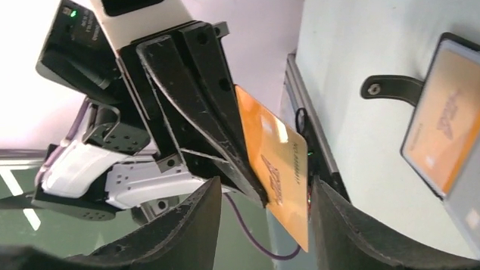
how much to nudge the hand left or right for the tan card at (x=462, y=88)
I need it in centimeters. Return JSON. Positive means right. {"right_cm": 12.4}
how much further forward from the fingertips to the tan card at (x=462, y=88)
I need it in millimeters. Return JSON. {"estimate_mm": 75}
